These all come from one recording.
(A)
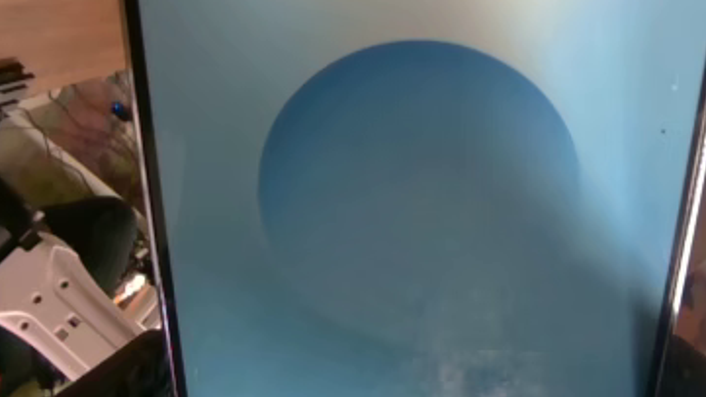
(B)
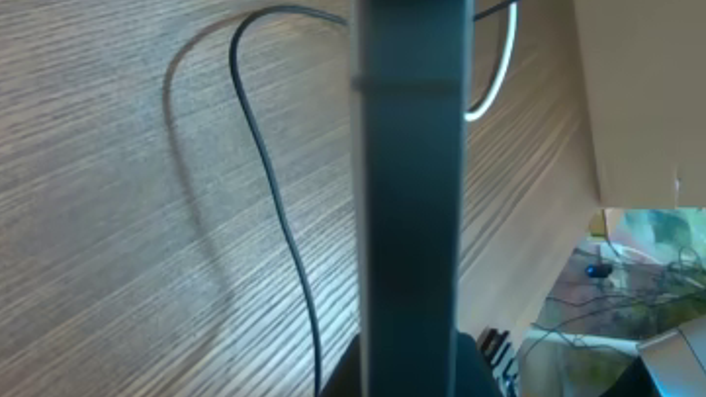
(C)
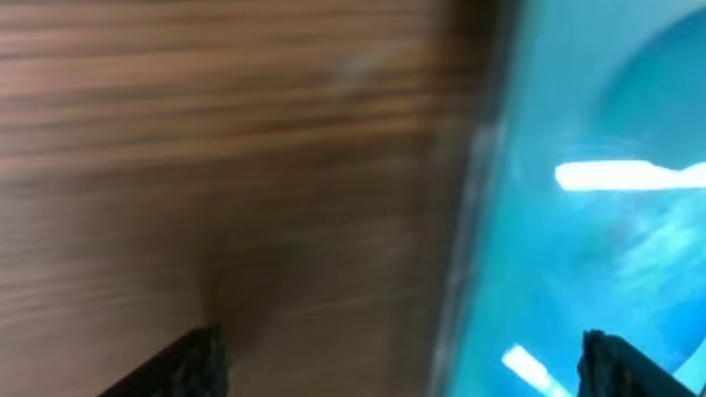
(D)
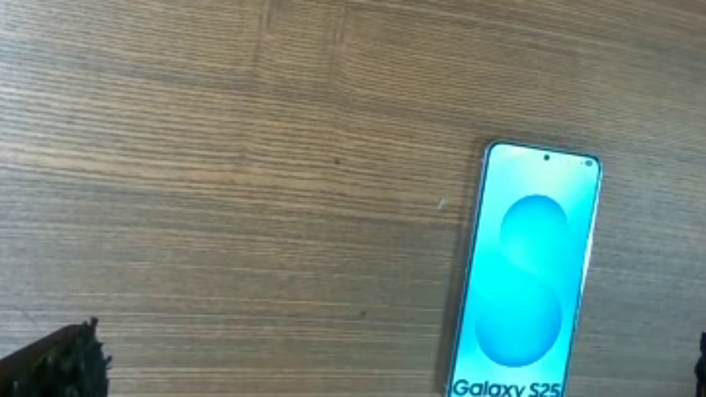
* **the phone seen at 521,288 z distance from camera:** 13.5 inches
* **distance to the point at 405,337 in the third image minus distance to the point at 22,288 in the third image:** 1.0 inches
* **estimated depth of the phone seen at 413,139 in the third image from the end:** 1.9 inches
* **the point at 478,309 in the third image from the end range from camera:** 24.3 inches
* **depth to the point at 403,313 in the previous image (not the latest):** 4.5 inches
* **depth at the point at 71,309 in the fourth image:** 12.1 inches
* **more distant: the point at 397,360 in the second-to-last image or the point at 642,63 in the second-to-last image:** the point at 397,360 in the second-to-last image
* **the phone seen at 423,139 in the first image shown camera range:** 3.1 inches
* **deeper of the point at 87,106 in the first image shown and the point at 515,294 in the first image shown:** the point at 87,106 in the first image shown
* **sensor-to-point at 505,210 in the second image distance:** 25.9 inches
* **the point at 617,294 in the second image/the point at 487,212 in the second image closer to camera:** the point at 487,212 in the second image
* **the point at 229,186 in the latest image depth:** 12.3 inches
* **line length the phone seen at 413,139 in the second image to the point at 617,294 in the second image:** 107.0 inches
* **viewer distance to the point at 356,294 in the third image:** 4.3 inches
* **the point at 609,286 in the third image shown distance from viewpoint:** 4.4 inches
